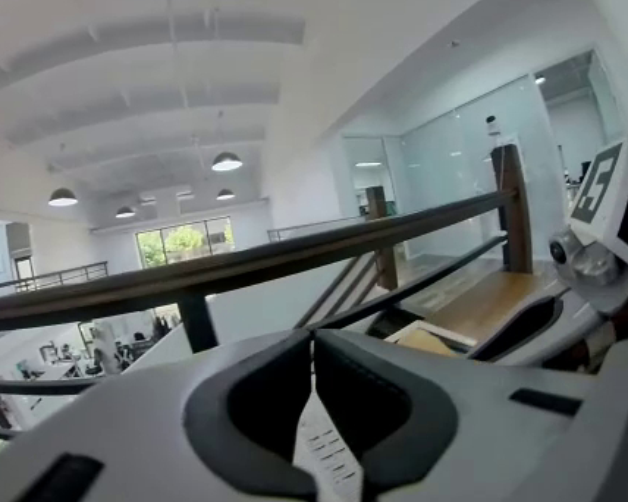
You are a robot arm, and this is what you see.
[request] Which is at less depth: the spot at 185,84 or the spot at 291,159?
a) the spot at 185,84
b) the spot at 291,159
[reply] a
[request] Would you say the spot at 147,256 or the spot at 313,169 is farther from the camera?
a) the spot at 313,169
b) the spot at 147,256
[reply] b
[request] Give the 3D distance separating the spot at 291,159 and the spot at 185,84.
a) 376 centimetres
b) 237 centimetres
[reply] b
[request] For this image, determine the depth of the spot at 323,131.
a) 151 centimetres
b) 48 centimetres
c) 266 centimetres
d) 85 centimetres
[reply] c
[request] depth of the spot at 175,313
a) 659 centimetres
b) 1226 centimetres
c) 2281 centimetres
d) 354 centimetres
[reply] a
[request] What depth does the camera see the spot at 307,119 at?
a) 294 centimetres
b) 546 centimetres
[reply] a
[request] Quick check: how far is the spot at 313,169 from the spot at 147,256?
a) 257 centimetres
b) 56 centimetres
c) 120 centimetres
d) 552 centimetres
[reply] d
